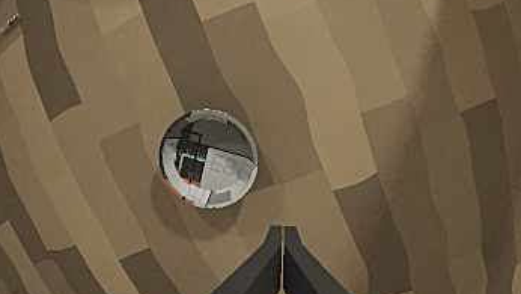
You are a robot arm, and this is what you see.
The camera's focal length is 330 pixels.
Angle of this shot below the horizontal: 77°
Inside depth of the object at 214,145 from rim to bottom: 10 millimeters
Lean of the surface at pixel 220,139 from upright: 90°
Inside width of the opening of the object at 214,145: 49 millimeters
